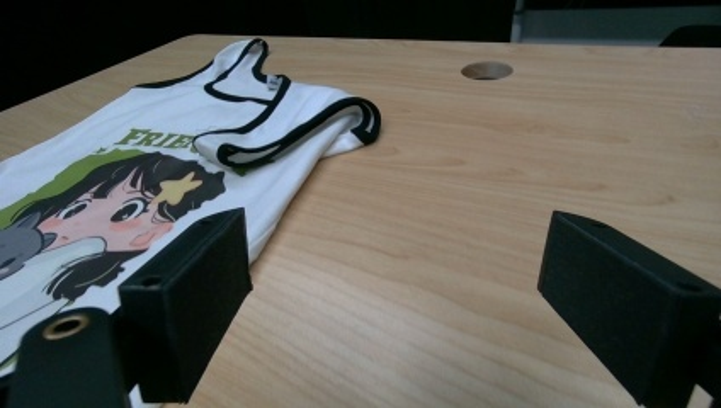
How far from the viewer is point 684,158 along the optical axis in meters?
0.227

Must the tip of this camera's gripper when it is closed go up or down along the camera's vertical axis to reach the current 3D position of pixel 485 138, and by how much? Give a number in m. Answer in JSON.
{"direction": "up", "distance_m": 0.055}

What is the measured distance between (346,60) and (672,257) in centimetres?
37.7

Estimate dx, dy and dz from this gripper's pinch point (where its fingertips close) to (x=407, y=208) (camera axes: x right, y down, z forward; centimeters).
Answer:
(2.0, -0.4, 11.5)

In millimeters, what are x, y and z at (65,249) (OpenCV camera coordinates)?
(-189, 29, 235)

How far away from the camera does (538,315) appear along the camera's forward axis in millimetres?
162

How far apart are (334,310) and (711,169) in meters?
0.235

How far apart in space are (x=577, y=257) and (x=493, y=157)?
0.182 m

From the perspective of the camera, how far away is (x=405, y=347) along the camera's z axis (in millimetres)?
158

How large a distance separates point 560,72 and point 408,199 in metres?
0.230

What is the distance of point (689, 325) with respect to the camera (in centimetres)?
6.2

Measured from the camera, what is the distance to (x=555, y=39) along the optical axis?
1.590 meters

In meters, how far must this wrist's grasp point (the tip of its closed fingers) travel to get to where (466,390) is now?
0.078

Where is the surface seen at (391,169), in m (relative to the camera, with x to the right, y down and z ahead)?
(0.023, -0.024, 0.261)

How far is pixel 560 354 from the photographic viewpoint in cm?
14.7

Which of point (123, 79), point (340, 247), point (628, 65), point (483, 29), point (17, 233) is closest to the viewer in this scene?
point (340, 247)

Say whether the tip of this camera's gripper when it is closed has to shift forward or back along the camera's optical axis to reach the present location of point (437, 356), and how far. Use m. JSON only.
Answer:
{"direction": "forward", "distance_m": 0.041}

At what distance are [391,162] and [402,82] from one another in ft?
0.475

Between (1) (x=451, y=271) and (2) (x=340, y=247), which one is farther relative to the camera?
(2) (x=340, y=247)

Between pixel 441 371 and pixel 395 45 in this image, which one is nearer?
pixel 441 371

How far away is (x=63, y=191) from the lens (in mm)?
292

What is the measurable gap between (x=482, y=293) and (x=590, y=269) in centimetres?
9.7

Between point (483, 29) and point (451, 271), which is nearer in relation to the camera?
point (451, 271)

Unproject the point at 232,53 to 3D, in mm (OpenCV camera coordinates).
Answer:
(-171, -201, 492)

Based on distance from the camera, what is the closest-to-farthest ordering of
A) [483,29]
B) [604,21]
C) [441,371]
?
[441,371]
[604,21]
[483,29]

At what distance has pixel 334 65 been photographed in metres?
0.440

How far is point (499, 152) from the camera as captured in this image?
259 millimetres
